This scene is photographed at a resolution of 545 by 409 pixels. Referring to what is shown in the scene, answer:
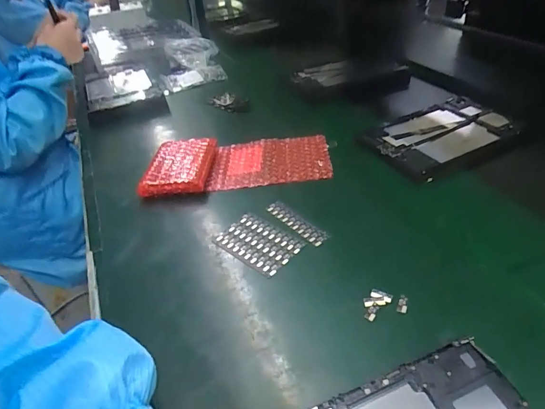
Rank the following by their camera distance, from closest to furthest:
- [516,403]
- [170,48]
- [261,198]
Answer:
1. [516,403]
2. [261,198]
3. [170,48]

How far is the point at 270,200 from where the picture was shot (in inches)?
20.68

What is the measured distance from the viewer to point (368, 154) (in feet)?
1.835

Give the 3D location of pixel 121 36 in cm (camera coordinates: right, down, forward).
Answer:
(-44.5, -49.8, 115.4)

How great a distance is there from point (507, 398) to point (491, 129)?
448mm

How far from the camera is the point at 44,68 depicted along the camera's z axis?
0.748m

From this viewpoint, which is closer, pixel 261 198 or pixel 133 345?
pixel 133 345

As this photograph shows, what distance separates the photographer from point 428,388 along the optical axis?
275mm

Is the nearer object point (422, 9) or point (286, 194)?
point (286, 194)

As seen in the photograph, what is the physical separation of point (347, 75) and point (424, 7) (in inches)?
27.37

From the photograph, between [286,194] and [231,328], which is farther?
[286,194]

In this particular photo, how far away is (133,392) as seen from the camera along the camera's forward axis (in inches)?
11.51

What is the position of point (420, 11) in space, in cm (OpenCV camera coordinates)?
(53.4, -69.4, 134.1)

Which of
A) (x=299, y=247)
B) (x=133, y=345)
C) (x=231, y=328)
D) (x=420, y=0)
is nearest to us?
(x=133, y=345)

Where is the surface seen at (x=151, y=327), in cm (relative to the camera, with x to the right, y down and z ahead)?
(-12.0, 12.2, 38.5)

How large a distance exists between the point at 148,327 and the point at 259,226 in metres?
0.170

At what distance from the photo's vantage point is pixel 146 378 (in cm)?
30.5

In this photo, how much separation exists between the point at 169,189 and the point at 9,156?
35.4 cm

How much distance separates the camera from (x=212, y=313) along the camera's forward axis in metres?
0.391

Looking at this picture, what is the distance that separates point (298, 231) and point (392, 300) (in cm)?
14.2

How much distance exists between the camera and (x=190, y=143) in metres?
0.613

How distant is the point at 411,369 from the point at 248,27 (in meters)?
1.416

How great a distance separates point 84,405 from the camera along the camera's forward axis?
26.9cm
